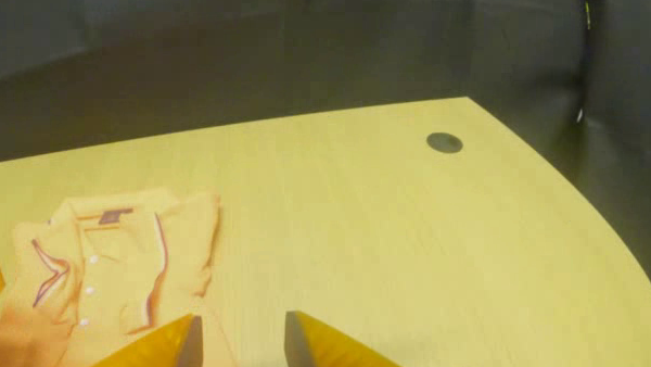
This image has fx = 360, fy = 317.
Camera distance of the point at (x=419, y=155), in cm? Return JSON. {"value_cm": 44.0}
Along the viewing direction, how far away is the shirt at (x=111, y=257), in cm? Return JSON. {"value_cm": 28.5}
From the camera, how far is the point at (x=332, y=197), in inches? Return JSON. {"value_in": 14.9}
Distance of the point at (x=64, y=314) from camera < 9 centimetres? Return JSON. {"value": false}
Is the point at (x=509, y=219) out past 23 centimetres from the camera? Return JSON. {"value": true}
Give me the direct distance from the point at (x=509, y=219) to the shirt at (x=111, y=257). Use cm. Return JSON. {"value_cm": 41.5}
